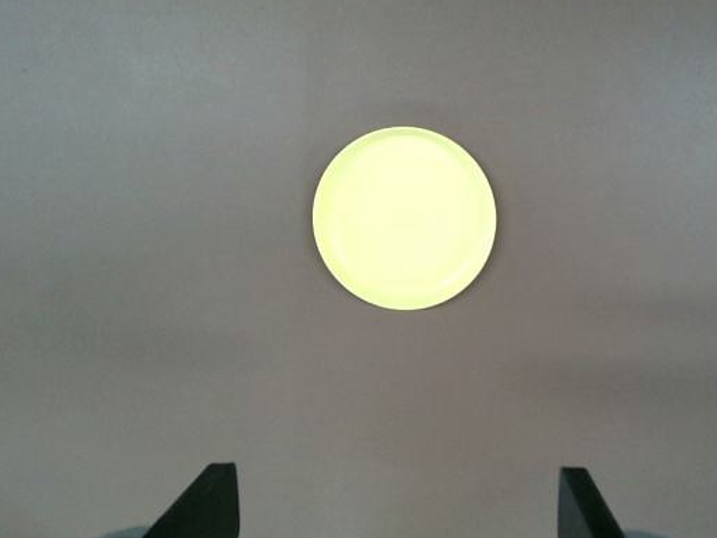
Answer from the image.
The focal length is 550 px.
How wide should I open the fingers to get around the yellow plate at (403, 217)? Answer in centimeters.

That'd be about 18.4 cm.

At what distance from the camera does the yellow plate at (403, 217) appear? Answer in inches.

Roughly 22.1 in from the viewpoint.

